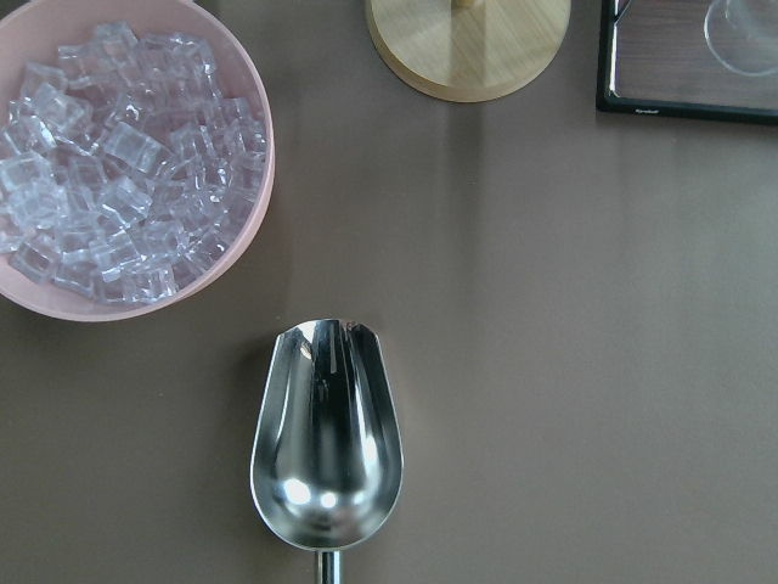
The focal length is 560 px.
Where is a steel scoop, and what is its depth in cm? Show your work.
Position in the image: (326, 439)
Opposite edges: (253, 445), (403, 457)
Apparent size = √((403 - 253)² + (457 - 445)²) = 150 px
Physical size ≈ 9.7 cm
Depth = focal length × physical size / apparent size = 560 × 9.7 / 150 = 36.2 cm
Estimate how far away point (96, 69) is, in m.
0.365
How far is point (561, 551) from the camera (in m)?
0.384
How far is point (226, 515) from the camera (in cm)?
39.2
